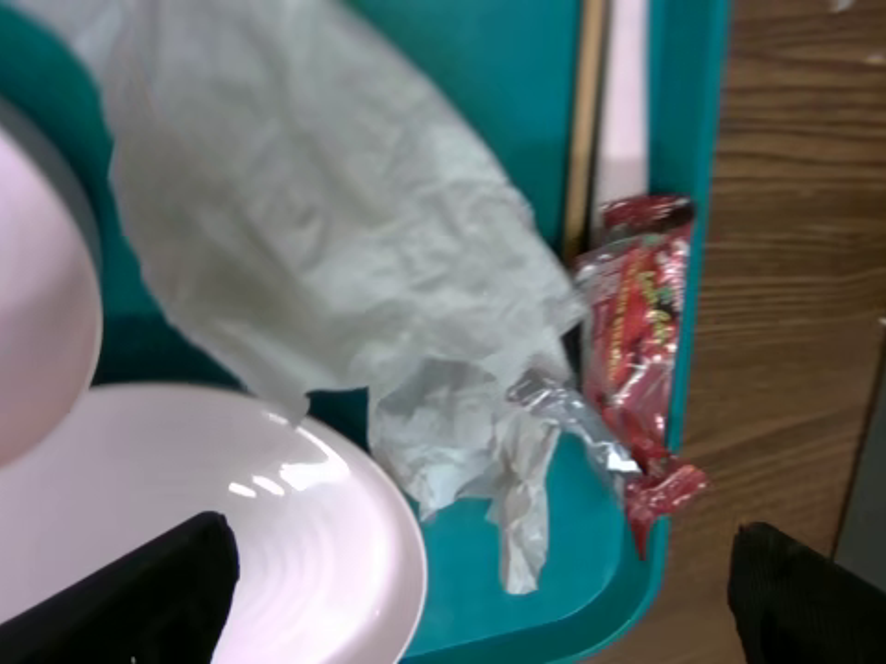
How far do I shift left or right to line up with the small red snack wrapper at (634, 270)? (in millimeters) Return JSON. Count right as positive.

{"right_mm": 54}

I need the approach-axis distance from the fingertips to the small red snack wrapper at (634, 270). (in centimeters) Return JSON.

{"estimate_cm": 13.3}

